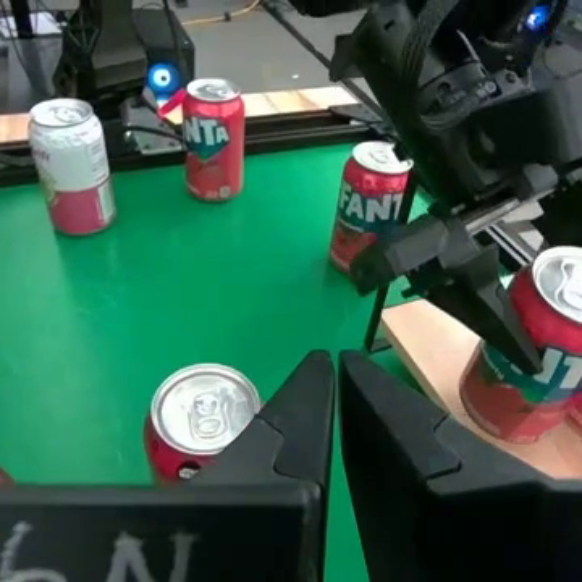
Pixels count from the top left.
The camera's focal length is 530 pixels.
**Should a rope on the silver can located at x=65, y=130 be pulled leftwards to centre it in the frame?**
no

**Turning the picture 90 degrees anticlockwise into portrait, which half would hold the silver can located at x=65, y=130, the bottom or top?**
bottom

